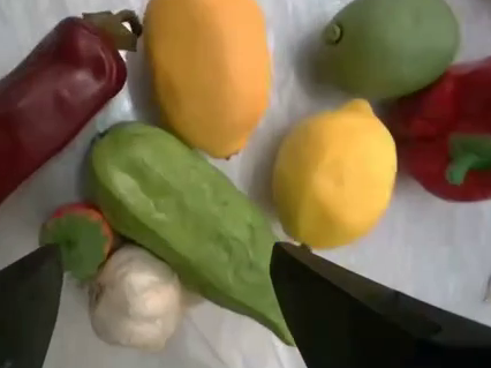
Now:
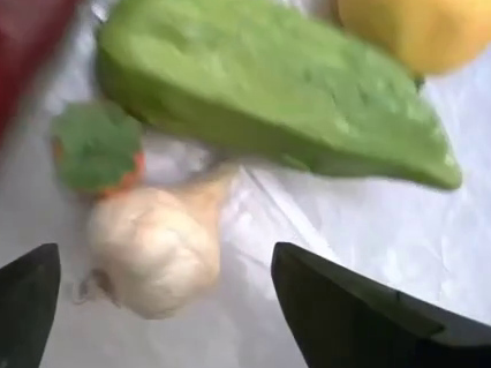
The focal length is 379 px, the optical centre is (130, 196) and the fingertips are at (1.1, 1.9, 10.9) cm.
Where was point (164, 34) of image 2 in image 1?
[135, 175]
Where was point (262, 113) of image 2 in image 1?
[178, 247]
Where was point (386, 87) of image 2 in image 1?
[268, 264]
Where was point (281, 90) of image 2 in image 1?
[198, 239]
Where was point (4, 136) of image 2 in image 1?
[3, 202]
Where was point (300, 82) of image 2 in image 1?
[213, 239]
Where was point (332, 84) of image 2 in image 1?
[232, 247]
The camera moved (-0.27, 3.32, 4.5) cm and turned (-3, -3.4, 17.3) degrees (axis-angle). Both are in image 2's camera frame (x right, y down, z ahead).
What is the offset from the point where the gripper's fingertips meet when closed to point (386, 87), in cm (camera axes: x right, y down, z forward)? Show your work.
Same point in image 1: (268, 264)
Lens distortion: small
With the camera's turn undone = (268, 264) rotated by (3, 3.4, -17.3) degrees = (304, 197)
Disparity in y = 197 - 87 = 110 px
Pixels from centre = 197 - 196 = 1 px
Depth = (focal length * move down - pixels from centre * move ahead) / disparity = (379 * 3.32 - 1 * 4.5) / 110 = (1258.28 - 4.5) / 110 = 1253.78 / 110 = 11.4 cm
Right of the camera ~ 7.8 cm
Down from the camera ~ -3.4 cm
Offset = (right, down, depth) - fingertips = (7.8, -3.4, 11.4) - (1.1, 1.9, 10.9) = (6.7, -5.3, 0.5) cm
Between the fingers? no
